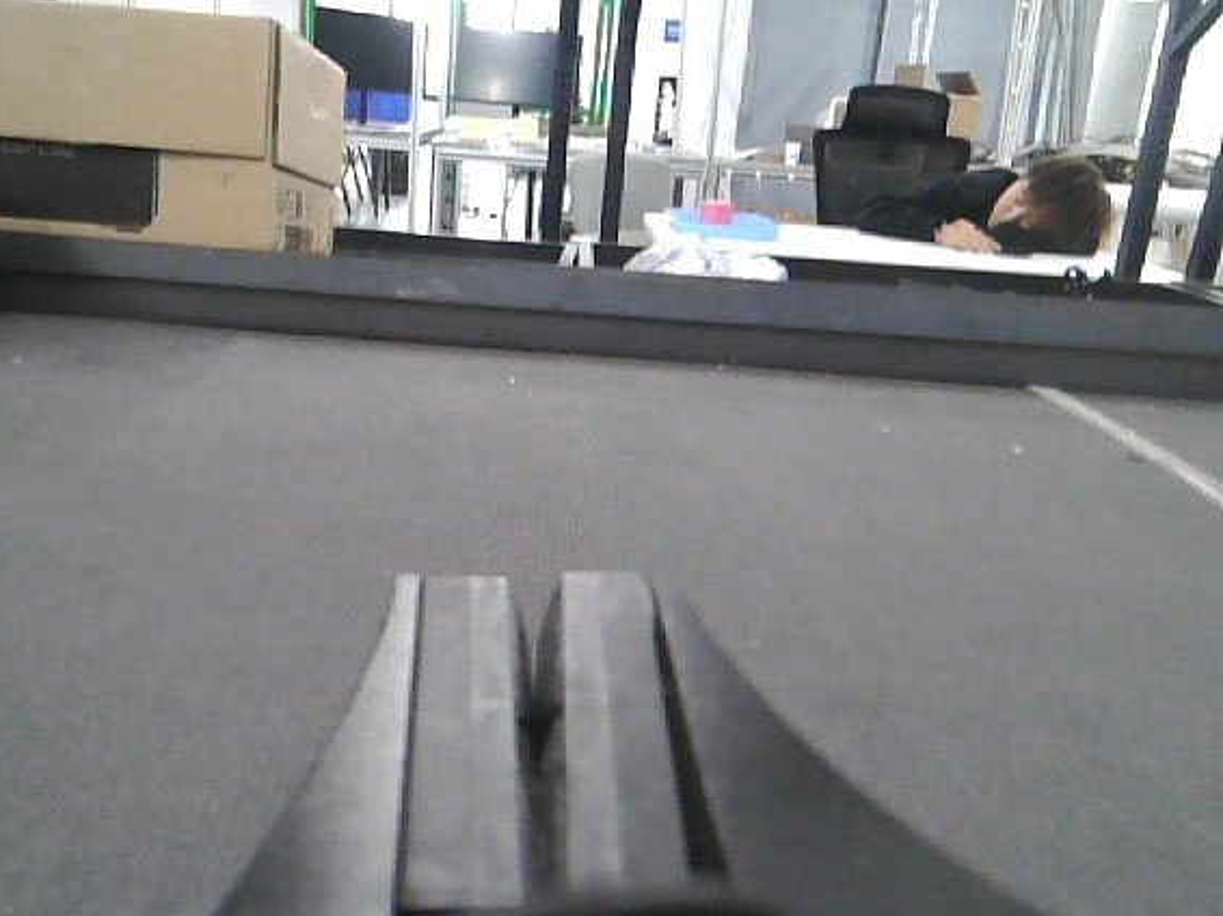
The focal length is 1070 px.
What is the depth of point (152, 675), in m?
0.43
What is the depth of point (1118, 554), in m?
0.62
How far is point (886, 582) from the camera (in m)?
0.56
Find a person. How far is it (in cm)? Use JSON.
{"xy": [1018, 204], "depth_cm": 235.7}
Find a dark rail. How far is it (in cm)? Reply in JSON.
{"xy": [532, 312], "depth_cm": 99.1}
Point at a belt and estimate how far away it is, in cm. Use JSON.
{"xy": [167, 465], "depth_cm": 66.4}
